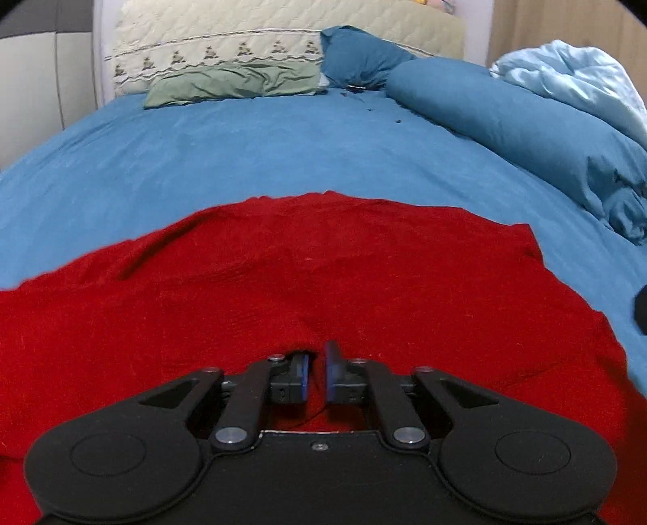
<question>the red knit garment at pixel column 307, row 283 vs the cream quilted headboard at pixel column 227, row 45, which is further away
Return JSON.</question>
<answer>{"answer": "cream quilted headboard"}</answer>
<question>Check if the green pillow at pixel column 239, row 83 is closer to camera than the rolled blue duvet at pixel column 518, row 121. Return JSON.</question>
<answer>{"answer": false}</answer>
<question>From the camera's point of view, is the spot at column 446, row 34 more than 2000 millimeters away? Return JSON.</question>
<answer>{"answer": false}</answer>
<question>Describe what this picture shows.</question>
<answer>A black two-fingered gripper is at a red cloth spread on a bed with a blue sheet, with pillows and rolled-up bedding further back.</answer>
<question>Estimate how far from the lens the blue bed sheet at pixel column 243, row 154 is. In mm, please. Return JSON.</question>
<answer>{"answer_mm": 387}</answer>
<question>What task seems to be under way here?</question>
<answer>Handling or folding a red cloth</answer>
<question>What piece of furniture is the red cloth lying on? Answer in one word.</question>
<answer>Bed</answer>
